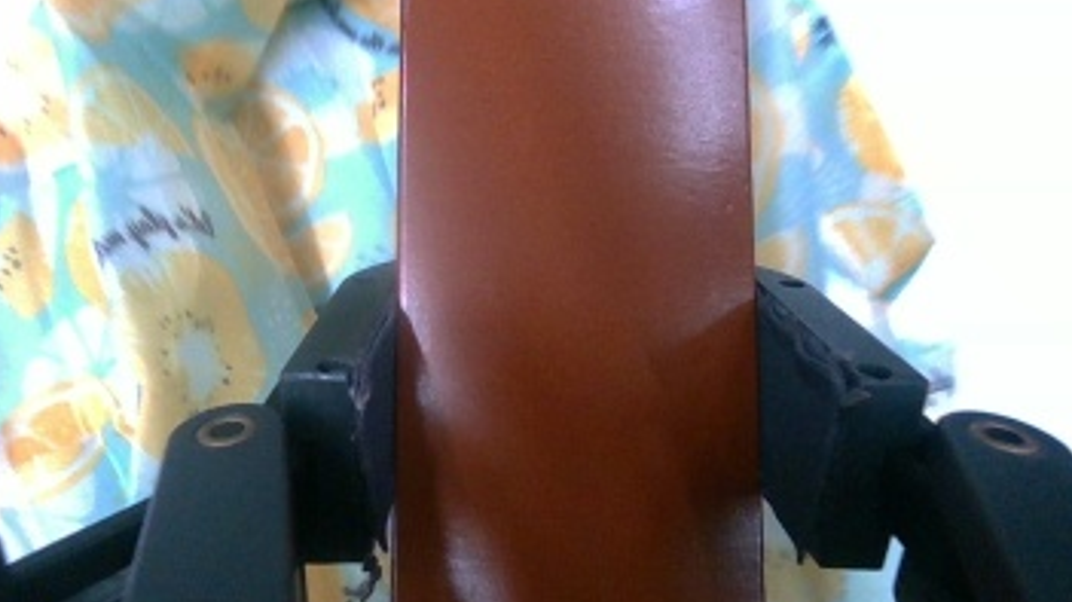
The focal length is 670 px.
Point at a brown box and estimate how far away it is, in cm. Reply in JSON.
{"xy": [569, 270], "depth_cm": 8.0}
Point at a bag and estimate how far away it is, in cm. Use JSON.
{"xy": [145, 270], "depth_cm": 13.3}
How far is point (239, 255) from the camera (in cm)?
16.3
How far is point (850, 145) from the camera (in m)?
0.25
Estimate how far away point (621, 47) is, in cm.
8.5
